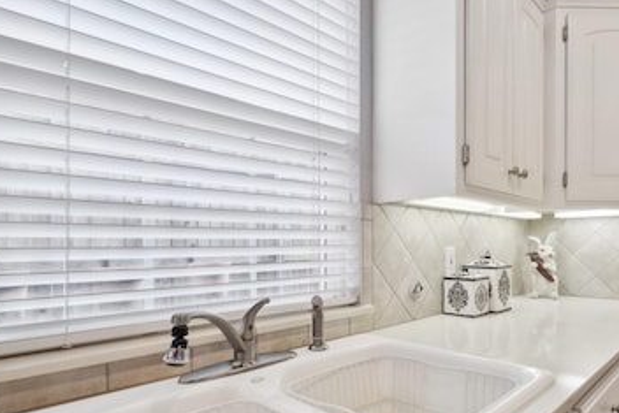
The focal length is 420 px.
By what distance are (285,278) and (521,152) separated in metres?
0.99

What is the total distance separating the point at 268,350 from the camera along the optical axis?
3.58 feet

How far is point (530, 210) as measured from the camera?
173 centimetres

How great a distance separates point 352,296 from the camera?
136 cm

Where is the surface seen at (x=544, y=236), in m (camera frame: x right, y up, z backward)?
(1.29, -0.17, -2.12)

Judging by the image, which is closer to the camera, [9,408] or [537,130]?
[9,408]

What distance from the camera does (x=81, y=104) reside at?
921 mm

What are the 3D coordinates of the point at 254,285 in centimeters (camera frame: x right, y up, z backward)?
(-14, -22, -113)

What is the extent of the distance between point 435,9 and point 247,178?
0.78 m

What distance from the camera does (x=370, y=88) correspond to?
4.85 ft

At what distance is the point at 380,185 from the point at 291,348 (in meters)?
0.62

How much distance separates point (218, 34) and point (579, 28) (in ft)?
4.91

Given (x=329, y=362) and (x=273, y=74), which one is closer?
(x=329, y=362)

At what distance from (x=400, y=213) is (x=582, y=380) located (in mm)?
835

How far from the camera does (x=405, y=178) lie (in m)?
1.33

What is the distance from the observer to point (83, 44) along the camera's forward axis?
0.93 m

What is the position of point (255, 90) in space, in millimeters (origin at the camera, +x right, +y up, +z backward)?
(-126, 296, -1170)

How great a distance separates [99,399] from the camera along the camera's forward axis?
81cm

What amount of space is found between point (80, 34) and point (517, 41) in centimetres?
137

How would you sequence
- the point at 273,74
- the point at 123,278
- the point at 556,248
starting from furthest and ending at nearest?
the point at 556,248 → the point at 273,74 → the point at 123,278

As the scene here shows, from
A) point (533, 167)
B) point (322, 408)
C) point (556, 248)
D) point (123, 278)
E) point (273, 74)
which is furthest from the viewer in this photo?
point (556, 248)

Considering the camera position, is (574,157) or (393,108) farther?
(574,157)

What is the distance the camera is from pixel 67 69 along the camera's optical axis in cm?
91
